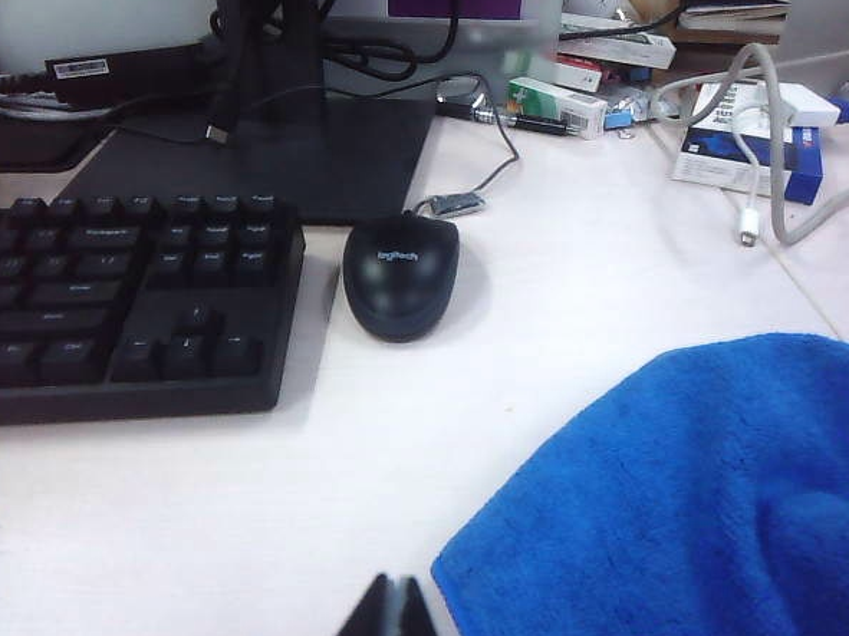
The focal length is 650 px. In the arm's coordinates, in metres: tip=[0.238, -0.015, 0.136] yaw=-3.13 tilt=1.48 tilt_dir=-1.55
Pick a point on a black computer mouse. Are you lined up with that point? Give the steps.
Black computer mouse: at (401, 274)
Where the gripper would land if it went straight down: below the picture
Gap right in the picture ≈ -0.023 m
Gap up in the picture ≈ 0.224 m
Picture right, in the arm's axes = (cos(yaw), sin(yaw)) = (cos(-3.13), sin(-3.13)) = (-1.000, -0.012)
Picture up, in the arm's axes = (-sin(yaw), cos(yaw)) = (0.012, -1.000)
Move = gap right × picture right + gap up × picture up = -0.023 × (-1.000, -0.012) + 0.224 × (0.012, -1.000) = (0.026, -0.224) m
New position = tip + move = (0.238, -0.015) + (0.026, -0.224) = (0.264, -0.239) m
Distance to move = √(0.026² + (-0.224)²) = 0.226 m
Lined up (within 0.02 m)? 0.226 ≥ 0.02, so no
